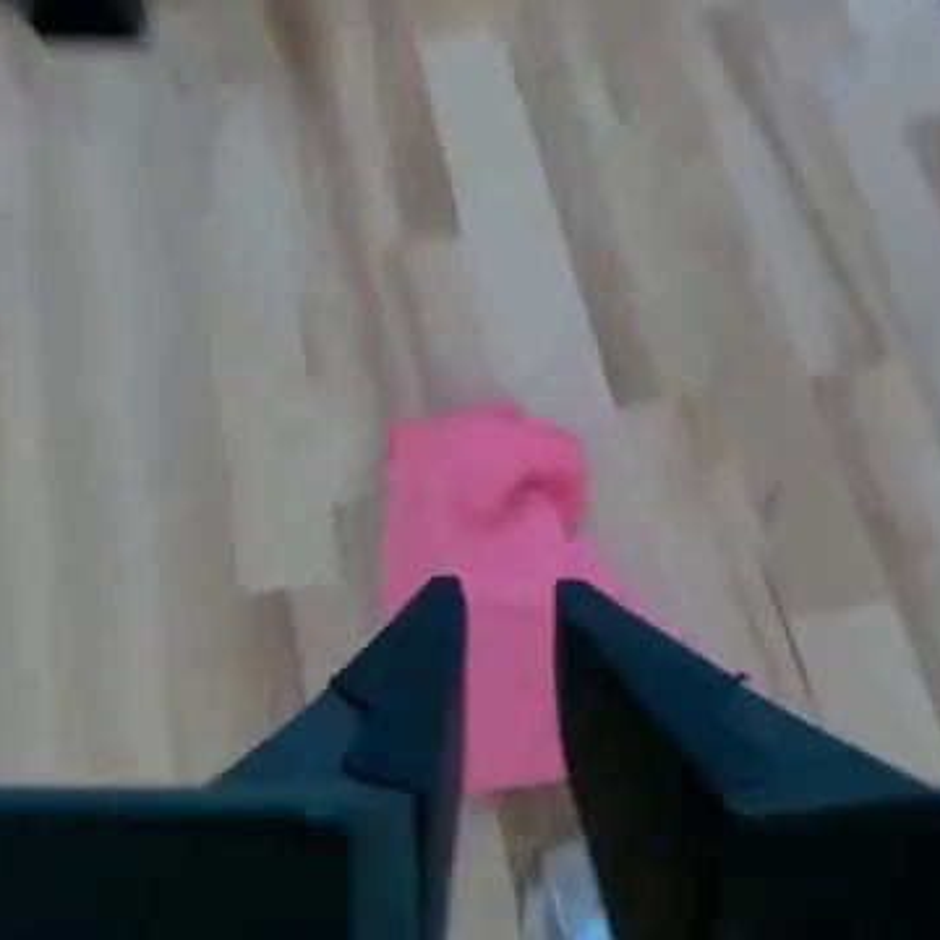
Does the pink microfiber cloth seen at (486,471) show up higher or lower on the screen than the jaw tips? Higher
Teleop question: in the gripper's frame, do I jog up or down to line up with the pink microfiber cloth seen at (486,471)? Down
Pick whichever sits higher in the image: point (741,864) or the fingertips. The fingertips
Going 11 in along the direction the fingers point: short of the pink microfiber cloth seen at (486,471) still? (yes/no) No
